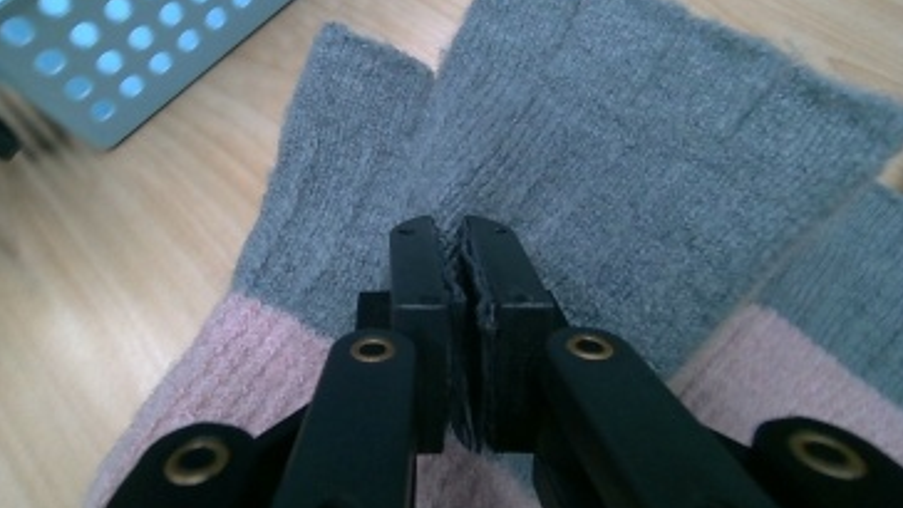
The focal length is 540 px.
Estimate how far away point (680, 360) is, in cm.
16.9
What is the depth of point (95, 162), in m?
0.233
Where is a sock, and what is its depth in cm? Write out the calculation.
Location: (631, 132)
Edge pixels: (437, 81), (791, 244)
Apparent size = √((791 - 437)² + (244 - 81)²) = 390 px
True size ≈ 13.5 cm
Distance from the camera = focal length × true size / apparent size = 540 × 13.5 / 390 = 18.7 cm
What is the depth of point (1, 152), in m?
0.220
